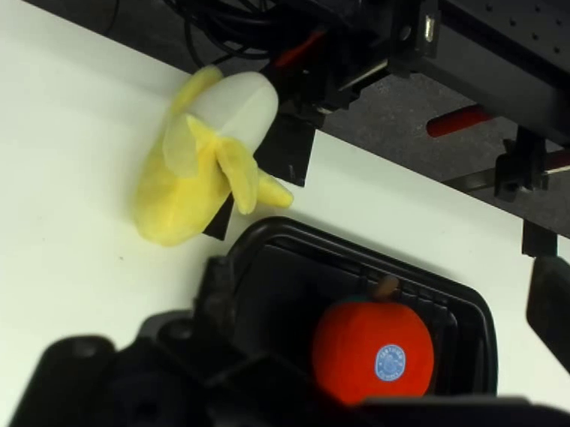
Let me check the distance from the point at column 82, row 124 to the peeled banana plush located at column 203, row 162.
approx. 0.09 metres

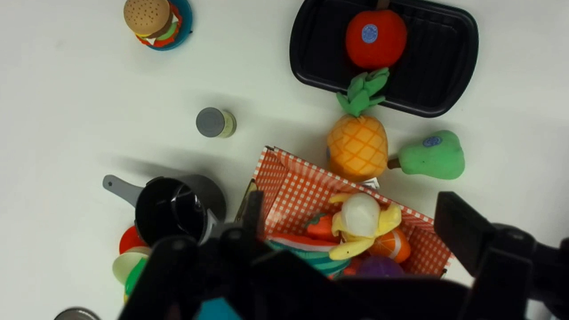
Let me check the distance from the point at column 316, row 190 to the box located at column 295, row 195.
approx. 0.03 metres

